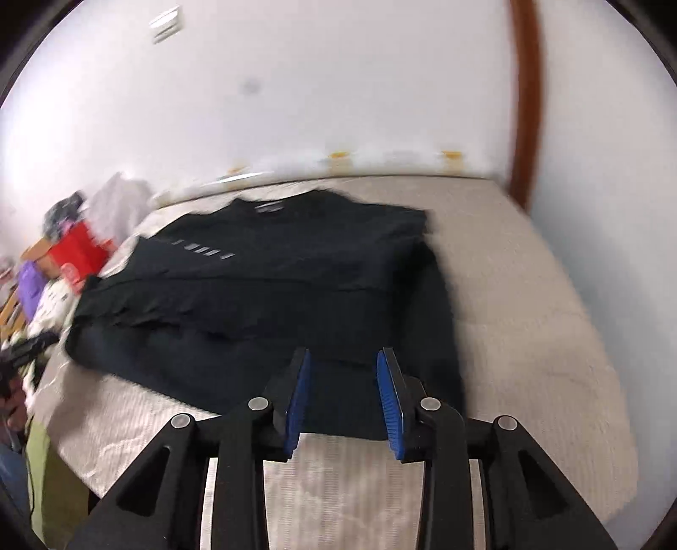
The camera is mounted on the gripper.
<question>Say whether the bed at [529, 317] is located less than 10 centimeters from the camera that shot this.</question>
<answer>no</answer>
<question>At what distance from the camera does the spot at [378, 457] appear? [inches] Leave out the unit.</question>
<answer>6.4</answer>
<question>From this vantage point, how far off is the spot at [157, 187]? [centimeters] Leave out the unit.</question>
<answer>58.7</answer>
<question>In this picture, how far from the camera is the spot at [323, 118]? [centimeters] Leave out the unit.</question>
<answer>47.2</answer>
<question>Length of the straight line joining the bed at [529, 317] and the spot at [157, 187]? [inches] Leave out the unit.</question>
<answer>35.4</answer>
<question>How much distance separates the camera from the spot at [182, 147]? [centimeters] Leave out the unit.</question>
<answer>51.1</answer>
